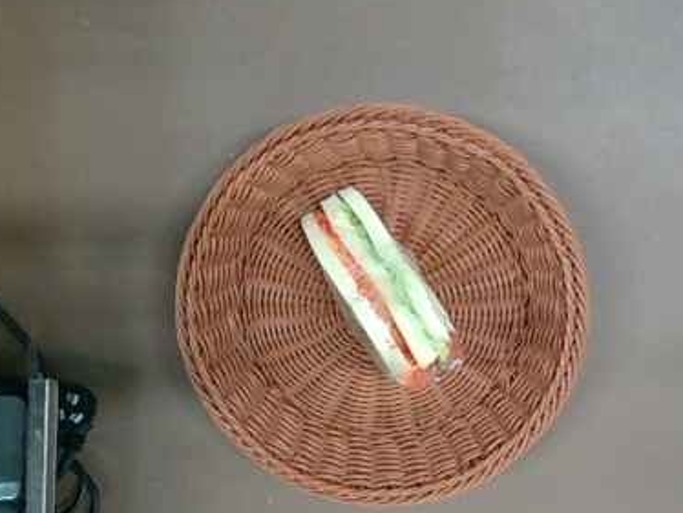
Q1. Give a pixel on the sandwich, and its distance along the optical axis in centimetres.
A1. (x=377, y=287), 45.7 cm

